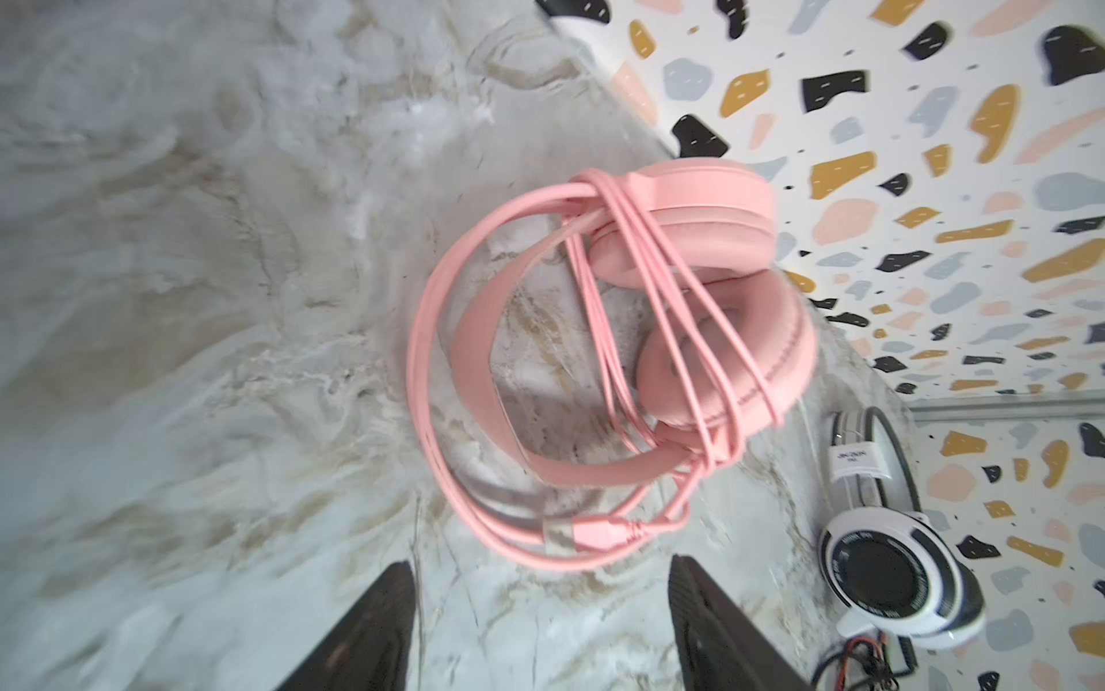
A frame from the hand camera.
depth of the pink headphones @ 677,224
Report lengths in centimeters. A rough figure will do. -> The pink headphones @ 677,224 sits about 19 centimeters away.
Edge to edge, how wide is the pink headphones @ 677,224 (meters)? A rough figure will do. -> I'd put it at 0.20 meters.
